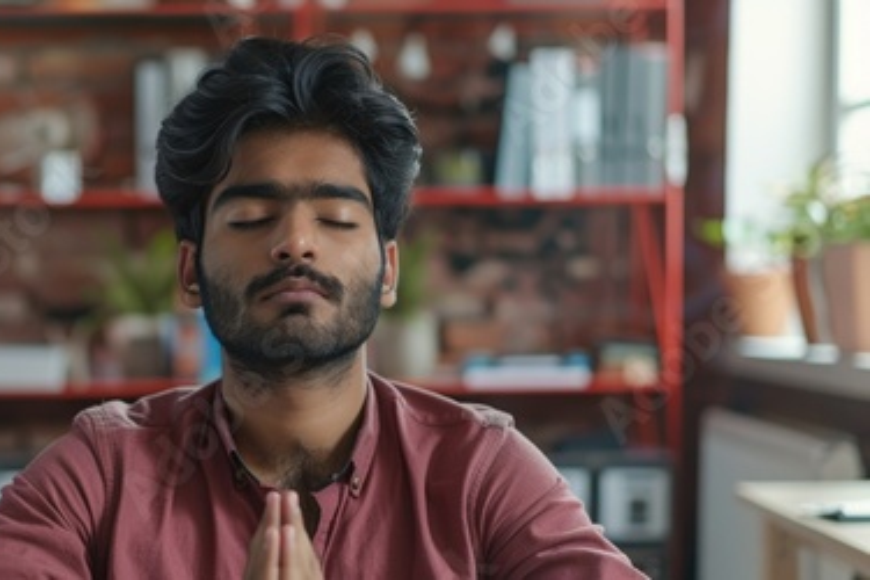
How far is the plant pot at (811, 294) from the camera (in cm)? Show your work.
Edge pixels: (804, 256), (817, 343)
Physical size ≈ 18.3 cm
Apparent size = √((817 - 804)² + (343 - 256)²) = 88 px
Focal length ≈ 1420 px
Depth = focal length × physical size / apparent size = 1420 × 18.3 / 88 = 295.3 cm
